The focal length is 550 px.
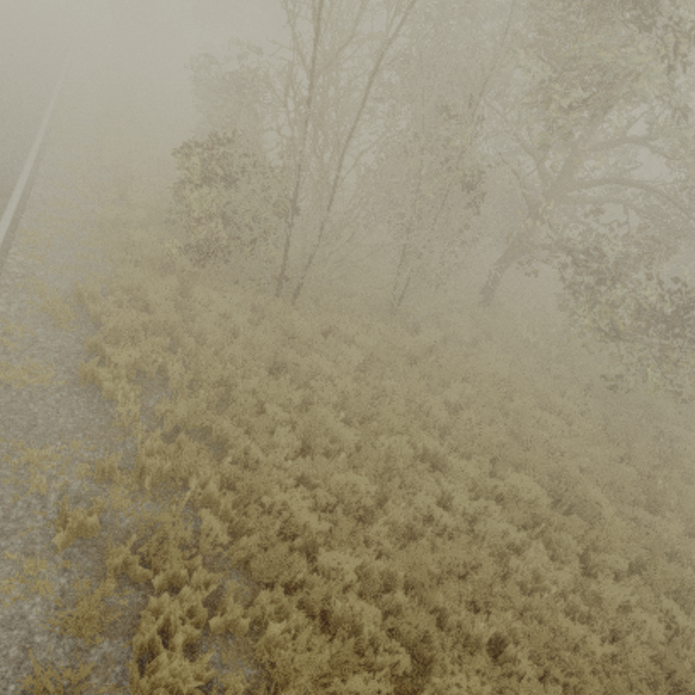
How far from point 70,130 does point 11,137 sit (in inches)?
134

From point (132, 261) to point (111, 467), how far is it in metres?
6.31

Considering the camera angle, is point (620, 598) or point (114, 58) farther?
point (114, 58)

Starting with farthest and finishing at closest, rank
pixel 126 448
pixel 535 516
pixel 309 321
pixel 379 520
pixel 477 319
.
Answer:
1. pixel 477 319
2. pixel 309 321
3. pixel 535 516
4. pixel 379 520
5. pixel 126 448

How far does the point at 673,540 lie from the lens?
10.2m

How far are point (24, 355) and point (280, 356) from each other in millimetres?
4334

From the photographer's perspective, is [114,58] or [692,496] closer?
[692,496]

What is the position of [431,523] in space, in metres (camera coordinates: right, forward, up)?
(1.26, 8.79, -2.68)

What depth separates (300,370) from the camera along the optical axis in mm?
10234

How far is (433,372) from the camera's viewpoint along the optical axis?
11.9 metres

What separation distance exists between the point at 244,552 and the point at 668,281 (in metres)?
24.5

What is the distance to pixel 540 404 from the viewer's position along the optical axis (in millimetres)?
13161

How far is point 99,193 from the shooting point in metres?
14.8

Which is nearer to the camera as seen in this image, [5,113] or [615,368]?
[615,368]

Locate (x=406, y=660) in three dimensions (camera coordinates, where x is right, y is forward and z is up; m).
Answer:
(0.61, 6.30, -3.37)

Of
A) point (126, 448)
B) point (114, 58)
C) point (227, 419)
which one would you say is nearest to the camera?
point (126, 448)

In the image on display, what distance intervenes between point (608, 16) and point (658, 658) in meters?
9.93

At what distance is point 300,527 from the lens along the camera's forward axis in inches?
285

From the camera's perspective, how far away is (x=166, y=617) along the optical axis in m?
5.57

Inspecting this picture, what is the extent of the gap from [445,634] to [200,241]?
29.9ft

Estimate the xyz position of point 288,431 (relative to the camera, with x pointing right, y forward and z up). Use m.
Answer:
(-1.02, 9.28, -1.38)

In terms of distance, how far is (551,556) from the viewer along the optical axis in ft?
30.2

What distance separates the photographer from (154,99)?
2805 centimetres
